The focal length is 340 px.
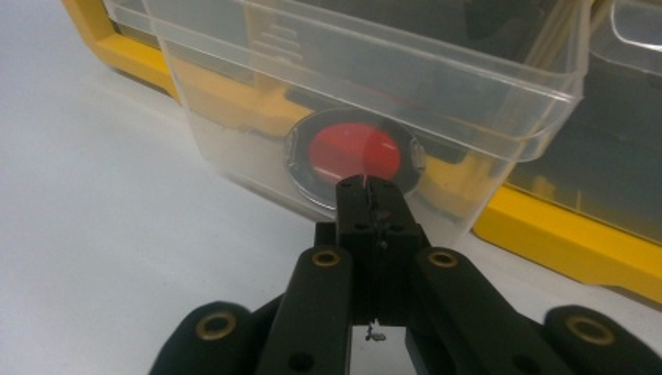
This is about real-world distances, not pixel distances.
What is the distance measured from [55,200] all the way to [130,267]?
0.061 metres

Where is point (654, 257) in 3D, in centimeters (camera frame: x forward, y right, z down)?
(13.3, 12.8, 2.8)

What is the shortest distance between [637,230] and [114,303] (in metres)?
0.213

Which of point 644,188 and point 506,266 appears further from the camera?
point 506,266

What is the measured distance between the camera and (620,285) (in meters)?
0.140

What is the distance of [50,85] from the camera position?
0.737 ft

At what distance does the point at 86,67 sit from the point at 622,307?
33.9cm

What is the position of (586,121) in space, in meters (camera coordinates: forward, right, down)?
(0.115, 0.087, -0.022)

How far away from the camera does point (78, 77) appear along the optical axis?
23.1 centimetres

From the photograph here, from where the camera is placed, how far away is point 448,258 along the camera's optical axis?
0.070 meters

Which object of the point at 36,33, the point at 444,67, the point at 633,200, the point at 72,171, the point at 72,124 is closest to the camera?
the point at 444,67

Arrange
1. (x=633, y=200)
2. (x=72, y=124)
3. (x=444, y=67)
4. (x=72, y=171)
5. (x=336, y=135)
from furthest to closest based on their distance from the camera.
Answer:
(x=72, y=124) → (x=72, y=171) → (x=633, y=200) → (x=336, y=135) → (x=444, y=67)

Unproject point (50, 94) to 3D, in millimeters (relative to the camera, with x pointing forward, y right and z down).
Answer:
(219, -182, -60)

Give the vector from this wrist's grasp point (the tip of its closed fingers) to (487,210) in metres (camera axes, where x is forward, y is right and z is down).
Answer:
(0.035, 0.060, 0.004)

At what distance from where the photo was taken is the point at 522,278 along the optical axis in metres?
0.151

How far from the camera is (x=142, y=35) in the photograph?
0.689 feet

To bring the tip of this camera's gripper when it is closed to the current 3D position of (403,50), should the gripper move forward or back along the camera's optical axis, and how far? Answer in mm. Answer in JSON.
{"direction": "back", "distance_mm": 46}

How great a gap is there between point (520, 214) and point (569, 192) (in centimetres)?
2.0

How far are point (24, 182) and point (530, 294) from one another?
0.251m

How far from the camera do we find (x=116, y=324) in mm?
132

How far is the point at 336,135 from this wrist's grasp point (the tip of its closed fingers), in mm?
25

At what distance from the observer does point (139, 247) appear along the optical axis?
0.503 ft

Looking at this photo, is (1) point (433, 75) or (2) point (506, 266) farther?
(2) point (506, 266)

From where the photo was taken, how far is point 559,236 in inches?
5.44

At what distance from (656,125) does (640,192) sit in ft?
0.100

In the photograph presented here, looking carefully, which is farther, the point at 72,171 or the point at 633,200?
the point at 72,171

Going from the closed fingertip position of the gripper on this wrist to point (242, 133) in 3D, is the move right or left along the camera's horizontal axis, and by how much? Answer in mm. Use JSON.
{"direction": "left", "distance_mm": 45}
